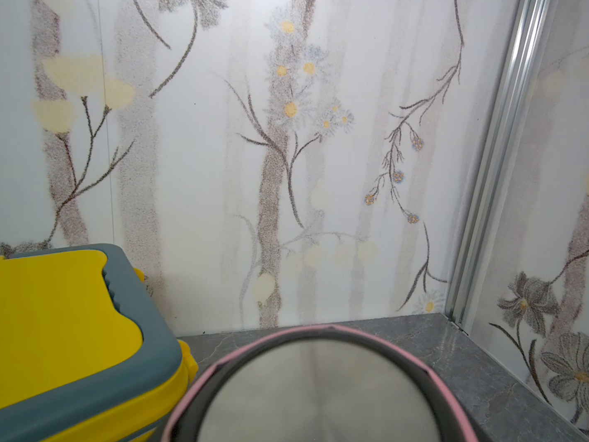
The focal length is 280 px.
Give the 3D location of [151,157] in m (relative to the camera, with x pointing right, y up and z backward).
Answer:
(-0.183, 0.077, -0.382)

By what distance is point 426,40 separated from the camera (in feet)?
1.329

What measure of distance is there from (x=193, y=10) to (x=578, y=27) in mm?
522

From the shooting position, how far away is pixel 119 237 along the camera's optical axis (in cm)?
39.7

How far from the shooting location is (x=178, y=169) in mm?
391

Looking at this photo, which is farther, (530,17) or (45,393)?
(530,17)

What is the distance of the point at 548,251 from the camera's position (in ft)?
1.265

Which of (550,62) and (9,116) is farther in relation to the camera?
(550,62)

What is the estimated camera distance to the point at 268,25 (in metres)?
0.370

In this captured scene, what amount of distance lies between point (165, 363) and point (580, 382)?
515mm

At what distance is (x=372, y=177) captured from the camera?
44.2 centimetres

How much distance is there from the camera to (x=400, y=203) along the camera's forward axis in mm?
461

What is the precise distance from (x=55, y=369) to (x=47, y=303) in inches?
2.55

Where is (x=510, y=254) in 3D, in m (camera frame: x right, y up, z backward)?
(0.372, -0.053, -0.441)

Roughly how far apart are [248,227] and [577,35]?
0.537m

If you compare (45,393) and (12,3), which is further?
(12,3)

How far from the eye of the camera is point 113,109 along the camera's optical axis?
1.193ft

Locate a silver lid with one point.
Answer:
(316,409)
